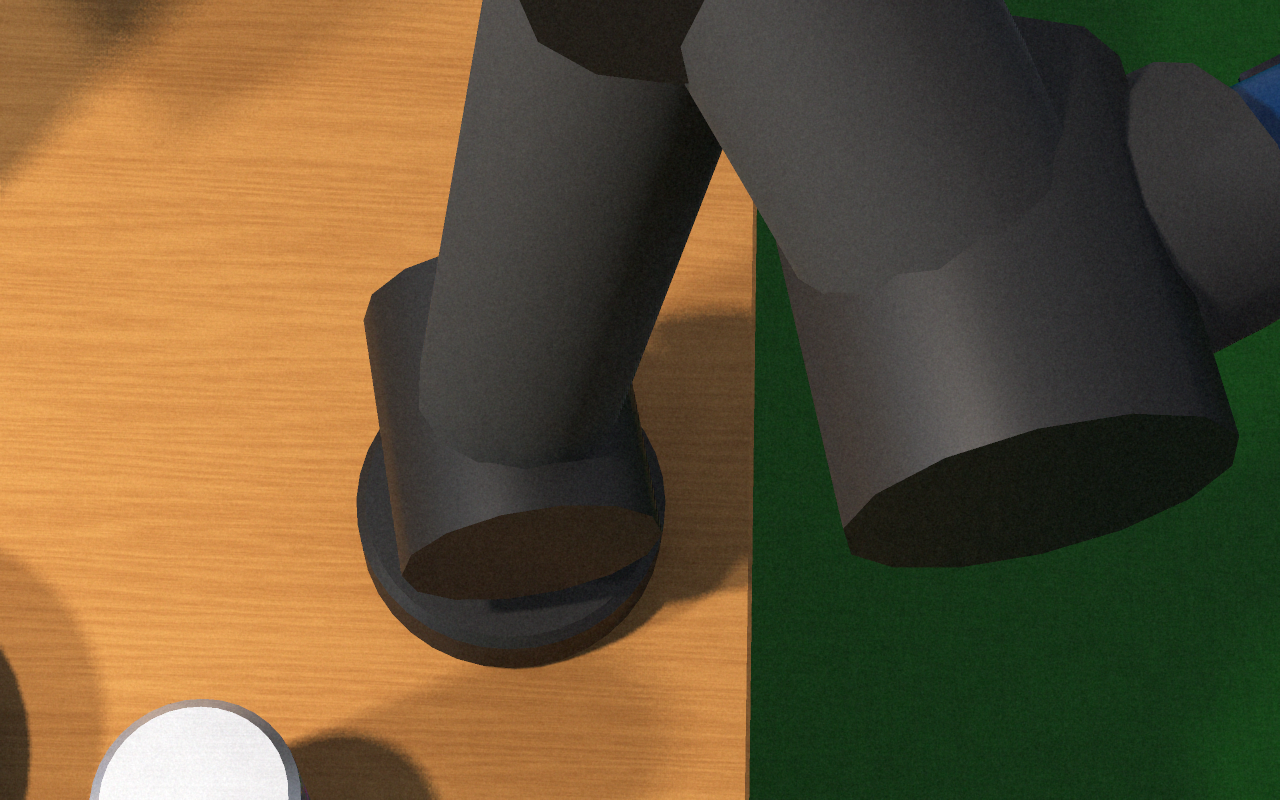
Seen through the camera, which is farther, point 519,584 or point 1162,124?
point 519,584

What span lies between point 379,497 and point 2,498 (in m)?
0.166

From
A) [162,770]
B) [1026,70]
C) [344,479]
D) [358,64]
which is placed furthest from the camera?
[358,64]

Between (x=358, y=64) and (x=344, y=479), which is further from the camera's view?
(x=358, y=64)

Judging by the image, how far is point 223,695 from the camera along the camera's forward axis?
0.880m

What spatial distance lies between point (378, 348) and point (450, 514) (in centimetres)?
8.2

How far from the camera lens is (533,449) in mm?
739

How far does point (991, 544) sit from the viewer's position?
546 mm

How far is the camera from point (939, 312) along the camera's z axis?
490mm

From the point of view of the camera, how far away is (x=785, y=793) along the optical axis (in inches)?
68.10

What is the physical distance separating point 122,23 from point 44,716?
0.332 m

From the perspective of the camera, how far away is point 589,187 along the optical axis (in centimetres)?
57.8

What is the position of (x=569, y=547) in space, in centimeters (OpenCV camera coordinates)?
(-2.6, 5.5, 79.2)

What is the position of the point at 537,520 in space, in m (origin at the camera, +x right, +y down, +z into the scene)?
(-0.036, 0.043, 0.759)

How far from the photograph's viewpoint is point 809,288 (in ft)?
1.716

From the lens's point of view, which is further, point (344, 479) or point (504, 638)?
point (344, 479)

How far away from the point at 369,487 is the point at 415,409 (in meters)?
0.113

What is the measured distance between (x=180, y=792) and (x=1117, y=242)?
412 mm

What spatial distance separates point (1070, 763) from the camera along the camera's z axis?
1751 mm

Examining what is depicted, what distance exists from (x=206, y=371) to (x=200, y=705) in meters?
0.211

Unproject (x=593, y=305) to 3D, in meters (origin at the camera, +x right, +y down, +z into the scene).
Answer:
(-0.014, -0.028, 0.642)

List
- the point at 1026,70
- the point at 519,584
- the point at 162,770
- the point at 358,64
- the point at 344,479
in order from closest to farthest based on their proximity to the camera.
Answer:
1. the point at 1026,70
2. the point at 162,770
3. the point at 519,584
4. the point at 344,479
5. the point at 358,64

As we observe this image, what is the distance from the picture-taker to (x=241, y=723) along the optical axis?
76.4 centimetres
